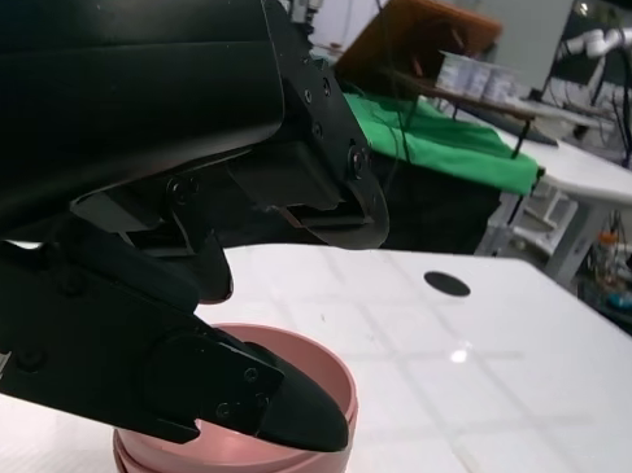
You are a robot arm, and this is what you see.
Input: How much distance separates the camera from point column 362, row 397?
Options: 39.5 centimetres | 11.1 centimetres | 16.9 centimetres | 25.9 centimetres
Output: 39.5 centimetres
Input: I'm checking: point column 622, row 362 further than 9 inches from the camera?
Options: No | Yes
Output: Yes
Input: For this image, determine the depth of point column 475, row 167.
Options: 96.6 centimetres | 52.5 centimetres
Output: 96.6 centimetres
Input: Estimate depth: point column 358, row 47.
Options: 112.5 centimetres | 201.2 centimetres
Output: 112.5 centimetres
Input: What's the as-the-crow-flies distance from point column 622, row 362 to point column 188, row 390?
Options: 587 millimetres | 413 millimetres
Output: 587 millimetres
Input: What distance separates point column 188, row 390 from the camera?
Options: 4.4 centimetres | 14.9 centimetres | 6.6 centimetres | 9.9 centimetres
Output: 9.9 centimetres
